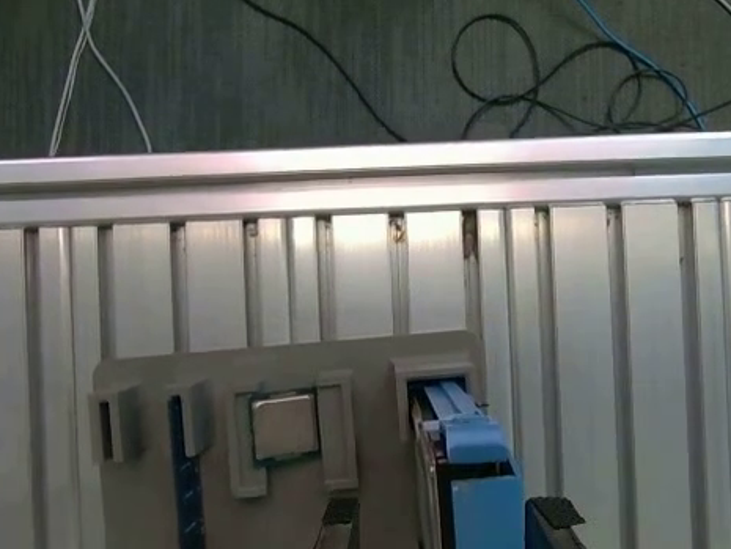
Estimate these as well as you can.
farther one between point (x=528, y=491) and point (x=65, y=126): Point (x=65, y=126)
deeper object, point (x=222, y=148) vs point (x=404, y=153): Point (x=222, y=148)
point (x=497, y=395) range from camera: 336 millimeters
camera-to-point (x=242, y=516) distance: 330 millimeters
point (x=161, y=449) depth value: 334 millimeters
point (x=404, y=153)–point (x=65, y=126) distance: 1091 millimeters
